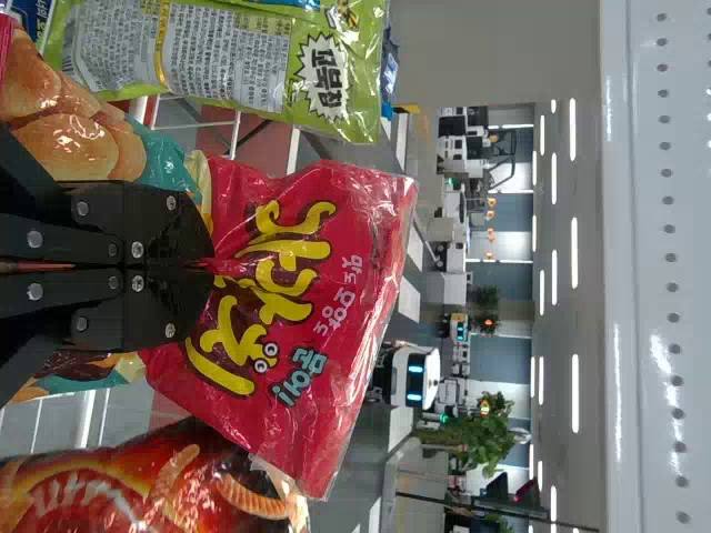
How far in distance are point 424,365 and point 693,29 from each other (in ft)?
12.684

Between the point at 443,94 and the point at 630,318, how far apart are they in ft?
7.148

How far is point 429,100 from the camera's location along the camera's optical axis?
2275 mm

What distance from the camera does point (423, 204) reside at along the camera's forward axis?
6555mm

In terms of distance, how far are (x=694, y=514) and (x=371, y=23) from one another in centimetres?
33.2

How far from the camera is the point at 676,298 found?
23.0cm

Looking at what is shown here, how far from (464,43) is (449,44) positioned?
0.217 ft

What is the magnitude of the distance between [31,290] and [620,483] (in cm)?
26.4

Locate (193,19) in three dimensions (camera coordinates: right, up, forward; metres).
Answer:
(-0.099, 0.146, 0.258)

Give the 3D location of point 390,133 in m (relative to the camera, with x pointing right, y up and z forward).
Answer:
(0.355, 1.548, 5.192)

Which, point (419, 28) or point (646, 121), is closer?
point (646, 121)

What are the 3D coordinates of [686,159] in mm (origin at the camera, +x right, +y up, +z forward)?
(180, 58, 240)

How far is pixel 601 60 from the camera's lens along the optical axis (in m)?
0.261

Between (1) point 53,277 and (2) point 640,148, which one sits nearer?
(1) point 53,277

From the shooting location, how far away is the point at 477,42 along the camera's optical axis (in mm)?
1838

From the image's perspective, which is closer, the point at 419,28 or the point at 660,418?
the point at 660,418

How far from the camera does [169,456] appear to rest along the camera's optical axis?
229 millimetres

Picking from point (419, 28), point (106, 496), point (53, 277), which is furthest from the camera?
point (419, 28)

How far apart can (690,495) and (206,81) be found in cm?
34.1

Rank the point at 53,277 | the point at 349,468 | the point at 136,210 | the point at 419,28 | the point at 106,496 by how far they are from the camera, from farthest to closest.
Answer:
1. the point at 349,468
2. the point at 419,28
3. the point at 106,496
4. the point at 136,210
5. the point at 53,277

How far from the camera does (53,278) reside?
0.105 metres

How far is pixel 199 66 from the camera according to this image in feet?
0.849

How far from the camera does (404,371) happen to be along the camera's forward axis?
13.013 ft
